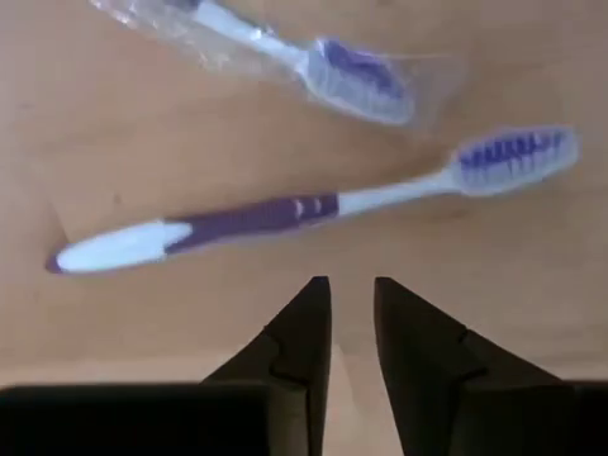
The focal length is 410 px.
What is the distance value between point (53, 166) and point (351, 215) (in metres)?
0.106

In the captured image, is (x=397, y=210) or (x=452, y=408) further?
(x=397, y=210)

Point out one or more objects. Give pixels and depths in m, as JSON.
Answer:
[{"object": "purple-handled toothbrush", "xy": [293, 217], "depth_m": 0.132}, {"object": "wrapped toothbrush", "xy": [293, 51], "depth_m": 0.115}]

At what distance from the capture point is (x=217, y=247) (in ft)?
0.476

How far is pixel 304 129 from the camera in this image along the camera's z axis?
123 millimetres

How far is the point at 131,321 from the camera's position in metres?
0.167

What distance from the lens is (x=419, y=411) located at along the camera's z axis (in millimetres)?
75

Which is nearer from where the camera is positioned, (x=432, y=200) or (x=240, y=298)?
(x=432, y=200)

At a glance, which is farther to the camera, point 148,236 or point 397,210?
point 148,236

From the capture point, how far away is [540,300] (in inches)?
5.03

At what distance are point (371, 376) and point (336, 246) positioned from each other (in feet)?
0.177

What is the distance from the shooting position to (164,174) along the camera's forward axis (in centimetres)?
13.9

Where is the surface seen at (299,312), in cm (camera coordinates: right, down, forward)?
(-0.1, 1.7, 8.2)

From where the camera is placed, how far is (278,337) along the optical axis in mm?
71

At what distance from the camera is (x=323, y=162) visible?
0.412ft

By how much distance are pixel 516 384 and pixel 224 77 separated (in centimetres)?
10.7

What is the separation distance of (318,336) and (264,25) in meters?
0.087

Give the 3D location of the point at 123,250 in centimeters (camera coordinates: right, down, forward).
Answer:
(-6.6, 0.8, 15.2)
